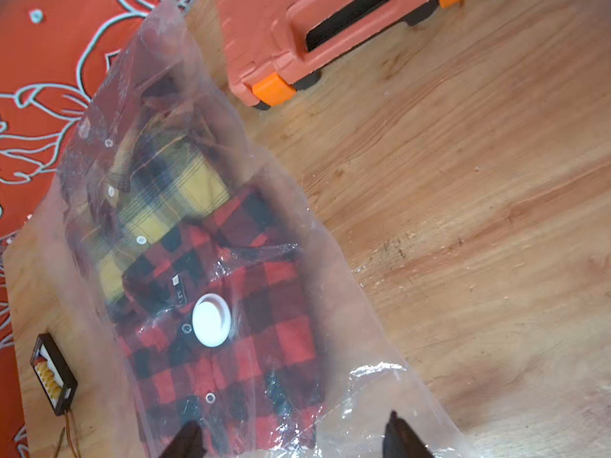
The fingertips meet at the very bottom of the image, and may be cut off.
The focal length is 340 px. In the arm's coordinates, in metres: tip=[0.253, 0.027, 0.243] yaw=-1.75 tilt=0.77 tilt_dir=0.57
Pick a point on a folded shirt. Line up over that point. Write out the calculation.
Folded shirt: at (239, 371)
Where the gripper would land: (445, 330)
Error right in the image ~ -0.195 m
Error up in the image ~ -0.051 m
Image right, in the arm's axes = (cos(yaw), sin(yaw)) = (cos(-1.75), sin(-1.75)) = (-0.178, -0.984)
Image up, in the arm's axes = (-sin(yaw), cos(yaw)) = (0.984, -0.178)
Move = error right * image right + error up * image up = -0.195 * (-0.178, -0.984) + (-0.051) * (0.984, -0.178) = (-0.015, 0.201) m
Target = tip + move = (0.253, 0.027) + (-0.015, 0.201) = (0.238, 0.228) m
Length of the move = sqrt((-0.015)**2 + 0.201**2) = 0.202 m
Lined up before the move (within 0.02 m)? 0.202 >= 0.02, so no
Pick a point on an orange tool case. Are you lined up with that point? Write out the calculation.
Orange tool case: at (342, 18)
Where the gripper would land: (445, 330)
Error right in the image ~ -0.078 m
Error up in the image ~ 0.273 m
Image right, in the arm's axes = (cos(yaw), sin(yaw)) = (cos(-1.75), sin(-1.75)) = (-0.178, -0.984)
Image up, in the arm's axes = (-sin(yaw), cos(yaw)) = (0.984, -0.178)
Move = error right * image right + error up * image up = -0.078 * (-0.178, -0.984) + 0.273 * (0.984, -0.178) = (0.283, 0.028) m
Target = tip + move = (0.253, 0.027) + (0.283, 0.028) = (0.536, 0.055) m
Length of the move = sqrt(0.283**2 + 0.028**2) = 0.284 m
Lined up (within 0.02 m)? 0.284 >= 0.02, so no
